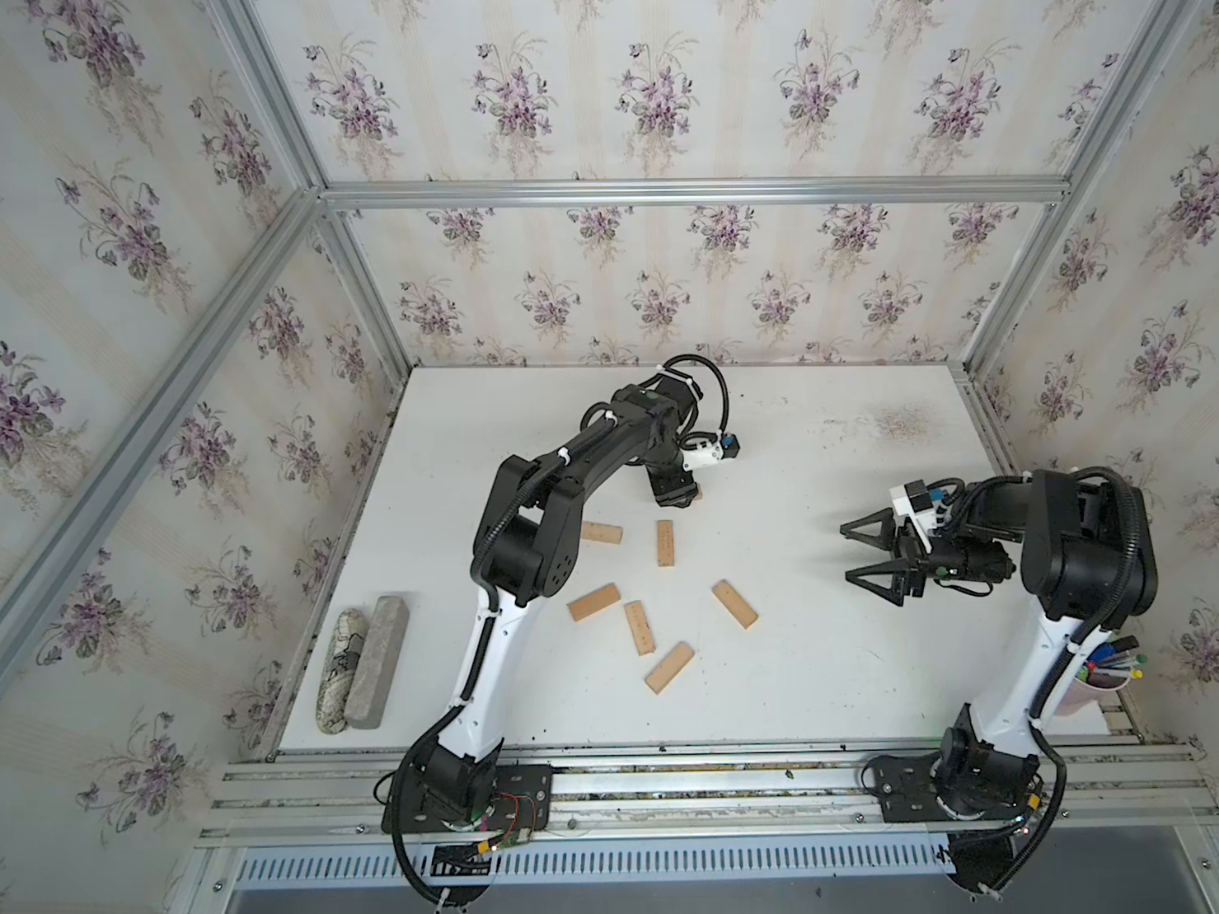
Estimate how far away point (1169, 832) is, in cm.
73.4
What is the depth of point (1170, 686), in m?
0.813
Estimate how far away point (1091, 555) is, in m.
0.543
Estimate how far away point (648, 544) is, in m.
0.971
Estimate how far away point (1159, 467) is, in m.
0.848
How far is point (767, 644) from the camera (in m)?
0.876
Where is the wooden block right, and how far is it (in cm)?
(733, 600), 91.3 cm
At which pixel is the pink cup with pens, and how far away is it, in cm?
(1108, 667), 76.6 cm
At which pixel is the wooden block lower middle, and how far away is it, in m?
(642, 635), 0.873 m
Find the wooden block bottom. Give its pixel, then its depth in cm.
(660, 677), 83.7 cm
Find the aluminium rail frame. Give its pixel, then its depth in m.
(1149, 794), 0.752 m
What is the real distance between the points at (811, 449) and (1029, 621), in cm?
55.2
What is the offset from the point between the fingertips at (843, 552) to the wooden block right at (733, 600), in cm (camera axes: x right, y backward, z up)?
-14.8, -6.8, -8.7
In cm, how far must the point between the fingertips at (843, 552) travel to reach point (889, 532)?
8.6
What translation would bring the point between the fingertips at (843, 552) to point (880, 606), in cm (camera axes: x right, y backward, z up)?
3.4, 5.2, -6.1
